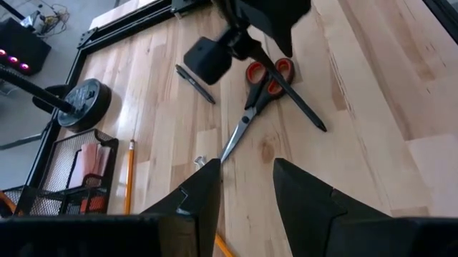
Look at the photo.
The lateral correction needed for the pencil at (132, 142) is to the left.
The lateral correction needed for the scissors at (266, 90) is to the right.
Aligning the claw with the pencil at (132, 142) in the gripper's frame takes 18.9cm to the left and 10.8cm down.
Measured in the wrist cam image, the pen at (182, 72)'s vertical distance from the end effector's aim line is 0.8cm up.
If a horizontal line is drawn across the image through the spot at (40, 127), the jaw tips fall below it.
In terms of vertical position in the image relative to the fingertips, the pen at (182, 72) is further up.
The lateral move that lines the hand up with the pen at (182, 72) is 10.5cm to the left.
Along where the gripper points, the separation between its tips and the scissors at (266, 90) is 25.6cm.
